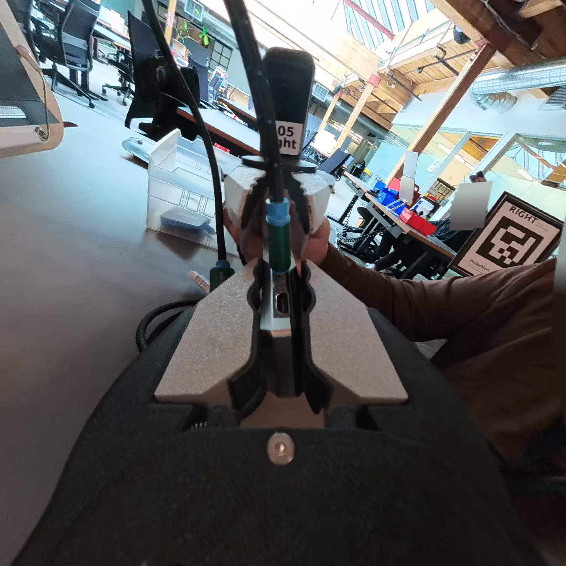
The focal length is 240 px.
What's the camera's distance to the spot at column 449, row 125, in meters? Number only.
4.861
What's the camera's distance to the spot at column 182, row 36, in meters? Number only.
4.969
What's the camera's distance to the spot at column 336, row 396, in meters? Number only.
0.067
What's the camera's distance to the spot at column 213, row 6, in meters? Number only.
4.909
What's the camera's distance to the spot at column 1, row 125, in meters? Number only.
0.194
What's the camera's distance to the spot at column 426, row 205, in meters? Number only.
3.527
